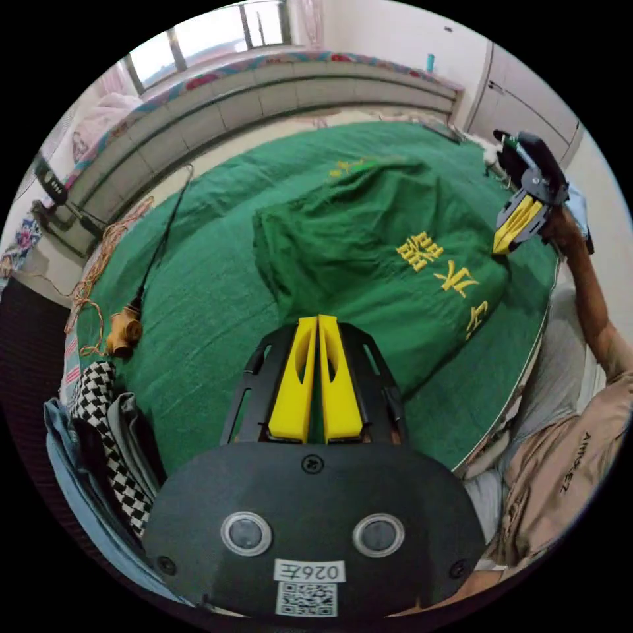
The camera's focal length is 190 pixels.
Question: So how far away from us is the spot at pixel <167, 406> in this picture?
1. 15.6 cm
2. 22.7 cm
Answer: 2

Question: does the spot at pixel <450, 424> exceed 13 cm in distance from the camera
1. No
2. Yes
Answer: 2

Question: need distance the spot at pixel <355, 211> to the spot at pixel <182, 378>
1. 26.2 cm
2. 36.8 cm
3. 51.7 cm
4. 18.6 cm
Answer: 2

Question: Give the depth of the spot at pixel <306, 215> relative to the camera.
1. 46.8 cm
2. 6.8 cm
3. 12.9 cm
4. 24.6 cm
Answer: 4

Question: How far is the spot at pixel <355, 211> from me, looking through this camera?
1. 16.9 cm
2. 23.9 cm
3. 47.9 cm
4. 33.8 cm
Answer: 2

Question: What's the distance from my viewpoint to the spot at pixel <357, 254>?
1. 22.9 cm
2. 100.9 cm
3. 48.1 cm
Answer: 1

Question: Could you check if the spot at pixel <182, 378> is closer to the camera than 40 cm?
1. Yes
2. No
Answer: 1

